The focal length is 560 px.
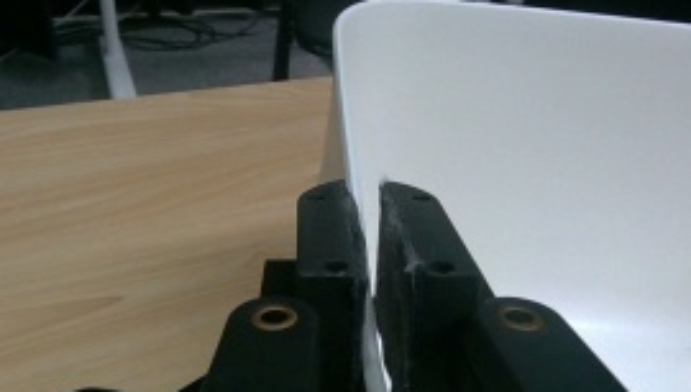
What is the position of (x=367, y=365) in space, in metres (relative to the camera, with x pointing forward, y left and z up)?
(0.078, -0.003, -0.024)

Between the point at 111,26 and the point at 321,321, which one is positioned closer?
the point at 321,321

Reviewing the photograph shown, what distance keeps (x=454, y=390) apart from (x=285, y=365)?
0.029 metres

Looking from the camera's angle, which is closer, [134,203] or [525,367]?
[525,367]

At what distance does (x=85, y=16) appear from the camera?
1850mm

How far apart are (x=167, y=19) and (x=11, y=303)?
195.7 cm

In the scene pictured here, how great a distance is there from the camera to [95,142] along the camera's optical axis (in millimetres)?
357

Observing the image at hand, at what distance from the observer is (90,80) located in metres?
1.627

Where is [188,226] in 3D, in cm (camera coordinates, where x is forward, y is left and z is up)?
(30.5, 8.8, -1.7)

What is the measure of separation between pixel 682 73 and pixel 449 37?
98mm

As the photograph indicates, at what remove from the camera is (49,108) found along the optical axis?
380mm

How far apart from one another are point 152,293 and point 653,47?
242 millimetres

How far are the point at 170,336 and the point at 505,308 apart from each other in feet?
0.666

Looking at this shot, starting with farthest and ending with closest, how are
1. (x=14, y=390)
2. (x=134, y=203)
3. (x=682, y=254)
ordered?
(x=134, y=203), (x=682, y=254), (x=14, y=390)

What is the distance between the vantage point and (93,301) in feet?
0.837

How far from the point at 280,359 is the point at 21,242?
10.54 inches

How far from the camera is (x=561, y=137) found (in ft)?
0.776

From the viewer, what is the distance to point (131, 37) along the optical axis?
1890 millimetres

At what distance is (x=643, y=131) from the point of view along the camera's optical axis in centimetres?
23.9

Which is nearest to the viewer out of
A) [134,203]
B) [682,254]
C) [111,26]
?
[682,254]

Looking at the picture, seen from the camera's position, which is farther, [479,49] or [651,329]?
[651,329]

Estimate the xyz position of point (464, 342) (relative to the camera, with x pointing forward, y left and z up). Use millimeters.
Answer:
(76, -16, -20)

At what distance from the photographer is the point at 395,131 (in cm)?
22.0
